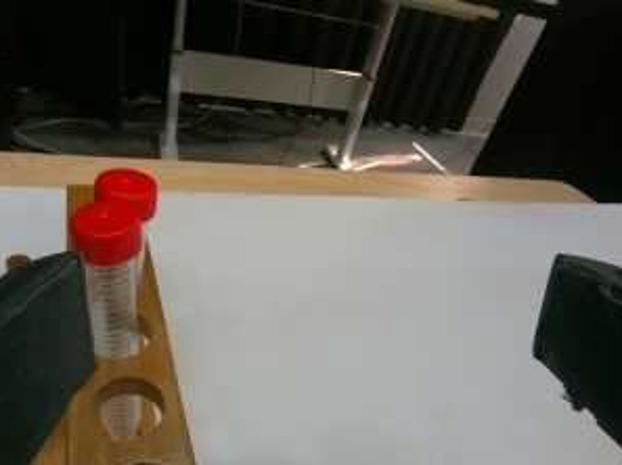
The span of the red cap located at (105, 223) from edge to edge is 0.019 meters.
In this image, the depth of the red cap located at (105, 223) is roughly 0.134 meters.
